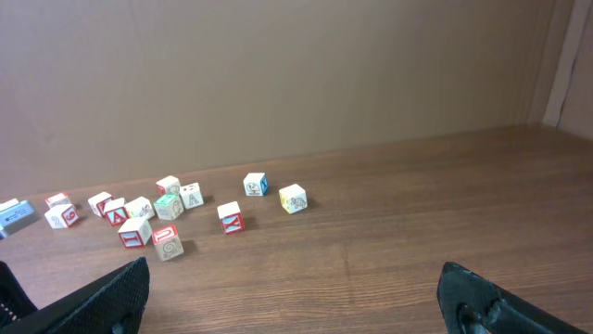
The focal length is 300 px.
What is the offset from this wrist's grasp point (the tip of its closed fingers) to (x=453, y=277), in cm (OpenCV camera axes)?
(4.6, -0.3, -0.9)

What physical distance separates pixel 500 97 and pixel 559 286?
0.447 m

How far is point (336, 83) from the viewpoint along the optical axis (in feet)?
1.910

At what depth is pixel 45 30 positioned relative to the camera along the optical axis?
51.7 cm

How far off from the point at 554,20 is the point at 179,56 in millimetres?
692

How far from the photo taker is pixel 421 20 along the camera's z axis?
1.766ft

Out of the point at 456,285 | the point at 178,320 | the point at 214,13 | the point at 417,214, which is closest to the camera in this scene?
the point at 456,285

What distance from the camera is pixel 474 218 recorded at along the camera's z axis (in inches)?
15.30

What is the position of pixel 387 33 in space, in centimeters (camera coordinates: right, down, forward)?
(17.2, -24.1, 54.6)

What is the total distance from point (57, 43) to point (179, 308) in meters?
0.516

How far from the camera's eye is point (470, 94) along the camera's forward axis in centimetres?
60.4

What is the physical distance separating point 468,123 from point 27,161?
93.3 centimetres

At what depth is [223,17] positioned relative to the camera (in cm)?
52.0

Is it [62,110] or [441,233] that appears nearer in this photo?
[441,233]

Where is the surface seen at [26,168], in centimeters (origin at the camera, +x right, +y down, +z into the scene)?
(-56.7, 0.5, 63.1)

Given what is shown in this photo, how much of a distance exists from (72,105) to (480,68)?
0.796 meters

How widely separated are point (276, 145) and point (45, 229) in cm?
43.5

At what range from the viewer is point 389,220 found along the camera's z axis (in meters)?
0.408

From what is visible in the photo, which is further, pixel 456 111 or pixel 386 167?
pixel 456 111

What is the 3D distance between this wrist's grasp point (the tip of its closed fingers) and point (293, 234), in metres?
0.319

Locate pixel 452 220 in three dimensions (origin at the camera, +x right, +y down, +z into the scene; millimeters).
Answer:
(208, 71, 391)

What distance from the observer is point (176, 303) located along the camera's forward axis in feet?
1.076

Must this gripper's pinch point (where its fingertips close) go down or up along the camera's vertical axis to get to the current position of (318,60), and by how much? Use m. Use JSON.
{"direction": "up", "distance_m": 0.232}

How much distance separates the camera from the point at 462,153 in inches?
21.72

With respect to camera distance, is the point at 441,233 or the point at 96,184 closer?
the point at 441,233

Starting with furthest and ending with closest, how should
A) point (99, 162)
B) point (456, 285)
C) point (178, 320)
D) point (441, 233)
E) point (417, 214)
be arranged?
point (99, 162) → point (417, 214) → point (441, 233) → point (178, 320) → point (456, 285)

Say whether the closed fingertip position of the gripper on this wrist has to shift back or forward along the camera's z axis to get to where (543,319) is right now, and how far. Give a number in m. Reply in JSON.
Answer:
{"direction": "back", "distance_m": 0.035}
